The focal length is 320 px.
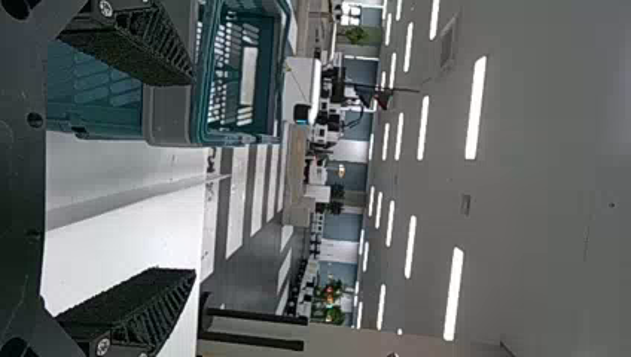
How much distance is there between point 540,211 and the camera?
2604 millimetres

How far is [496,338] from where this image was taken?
307.5cm

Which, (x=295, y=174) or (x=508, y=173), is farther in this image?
(x=295, y=174)

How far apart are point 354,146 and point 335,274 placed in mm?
4985

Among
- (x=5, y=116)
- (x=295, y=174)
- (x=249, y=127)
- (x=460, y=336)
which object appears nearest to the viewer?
(x=5, y=116)

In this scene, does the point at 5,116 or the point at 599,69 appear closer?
the point at 5,116

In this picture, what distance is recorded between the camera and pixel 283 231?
6.973 metres

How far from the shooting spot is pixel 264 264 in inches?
204.79

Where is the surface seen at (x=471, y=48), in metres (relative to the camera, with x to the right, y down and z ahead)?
(2.146, -1.780, 4.429)

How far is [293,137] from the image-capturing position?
6.864 metres

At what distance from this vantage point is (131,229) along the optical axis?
41.9 centimetres

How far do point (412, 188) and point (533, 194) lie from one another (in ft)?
13.641

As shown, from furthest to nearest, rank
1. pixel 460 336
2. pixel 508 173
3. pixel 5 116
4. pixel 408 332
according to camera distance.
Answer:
pixel 408 332 > pixel 460 336 > pixel 508 173 > pixel 5 116

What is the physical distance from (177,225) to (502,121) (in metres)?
3.657

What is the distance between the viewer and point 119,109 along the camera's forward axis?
22.1cm

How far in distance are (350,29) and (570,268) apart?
1158.3 centimetres

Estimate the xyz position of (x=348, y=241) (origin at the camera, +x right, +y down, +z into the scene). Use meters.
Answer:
(1.285, 2.503, 12.458)

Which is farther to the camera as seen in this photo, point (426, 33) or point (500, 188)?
point (426, 33)

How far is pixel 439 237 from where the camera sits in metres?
4.940

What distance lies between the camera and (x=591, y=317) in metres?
2.016

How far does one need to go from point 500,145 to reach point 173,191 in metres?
3.630

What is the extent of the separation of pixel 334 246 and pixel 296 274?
2.258 meters

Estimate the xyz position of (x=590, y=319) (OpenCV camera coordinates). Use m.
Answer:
(1.734, 0.901, 2.024)
